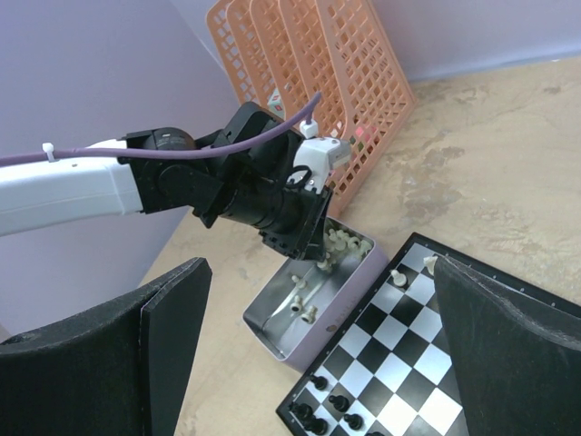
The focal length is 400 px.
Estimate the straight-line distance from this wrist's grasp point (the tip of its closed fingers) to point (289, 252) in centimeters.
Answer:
33.3

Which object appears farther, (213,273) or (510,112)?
(213,273)

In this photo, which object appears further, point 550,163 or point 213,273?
point 213,273

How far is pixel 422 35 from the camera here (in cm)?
67.5

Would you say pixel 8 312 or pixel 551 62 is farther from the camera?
pixel 8 312

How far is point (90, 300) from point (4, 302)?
0.137 meters

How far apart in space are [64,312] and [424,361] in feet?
2.260

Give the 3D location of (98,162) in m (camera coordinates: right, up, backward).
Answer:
(-0.162, 0.047, -0.349)

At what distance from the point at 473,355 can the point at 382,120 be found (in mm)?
593

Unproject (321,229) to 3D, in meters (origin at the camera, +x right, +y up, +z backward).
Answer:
(0.042, -0.015, -0.518)

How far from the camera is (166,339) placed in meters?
0.111

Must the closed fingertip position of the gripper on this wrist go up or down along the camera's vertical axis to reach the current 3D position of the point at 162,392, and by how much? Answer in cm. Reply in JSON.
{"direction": "down", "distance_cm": 2.9}

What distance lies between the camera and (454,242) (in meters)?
0.481

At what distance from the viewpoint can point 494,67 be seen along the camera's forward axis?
639 millimetres

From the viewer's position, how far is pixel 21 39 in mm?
724

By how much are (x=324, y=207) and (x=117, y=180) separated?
238 mm

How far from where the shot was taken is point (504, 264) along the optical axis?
42.7 cm

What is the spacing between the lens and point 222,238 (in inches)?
30.84

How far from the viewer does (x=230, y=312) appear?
644mm

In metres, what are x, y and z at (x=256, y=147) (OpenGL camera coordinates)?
(-0.032, 0.068, -0.391)

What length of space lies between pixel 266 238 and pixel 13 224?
0.259 meters

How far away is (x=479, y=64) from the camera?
25.91 inches

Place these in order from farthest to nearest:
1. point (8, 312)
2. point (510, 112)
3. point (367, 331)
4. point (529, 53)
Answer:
point (8, 312) > point (529, 53) > point (510, 112) > point (367, 331)

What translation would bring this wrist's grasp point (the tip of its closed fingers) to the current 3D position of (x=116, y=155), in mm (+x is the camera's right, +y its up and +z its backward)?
(-158, 70, -198)

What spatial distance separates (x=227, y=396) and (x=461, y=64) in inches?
26.12

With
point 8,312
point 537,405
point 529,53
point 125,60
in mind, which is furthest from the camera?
point 125,60

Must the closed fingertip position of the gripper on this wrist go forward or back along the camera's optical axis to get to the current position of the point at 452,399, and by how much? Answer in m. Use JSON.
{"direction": "forward", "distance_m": 0.215}
